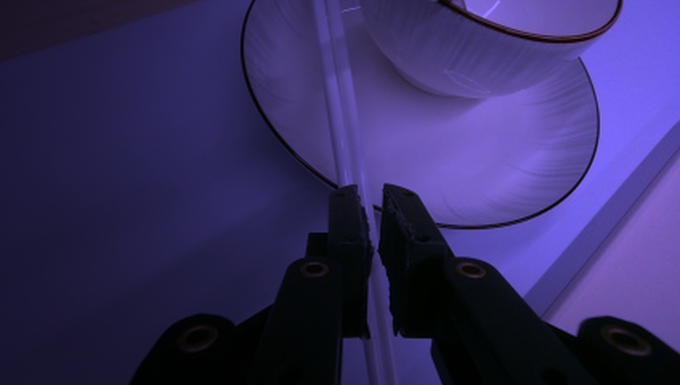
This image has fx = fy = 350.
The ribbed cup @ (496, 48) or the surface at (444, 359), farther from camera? I'd go with the ribbed cup @ (496, 48).
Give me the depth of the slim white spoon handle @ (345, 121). It's about 13.7 centimetres away.
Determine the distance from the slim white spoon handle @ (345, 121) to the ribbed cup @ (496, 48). My estimate is 6.1 centimetres.
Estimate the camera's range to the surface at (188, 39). 19.1 centimetres or so.
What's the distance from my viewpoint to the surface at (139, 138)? 16.2 centimetres from the camera.
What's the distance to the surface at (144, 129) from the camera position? Estimated at 16.5 centimetres.
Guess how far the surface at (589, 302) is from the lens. I'd say 16.3 centimetres.
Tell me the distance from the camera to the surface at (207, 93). 17.9 centimetres from the camera.
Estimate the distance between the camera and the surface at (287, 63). Close to 18.1 centimetres.
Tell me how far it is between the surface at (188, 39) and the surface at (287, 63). It comes to 6.0 centimetres.
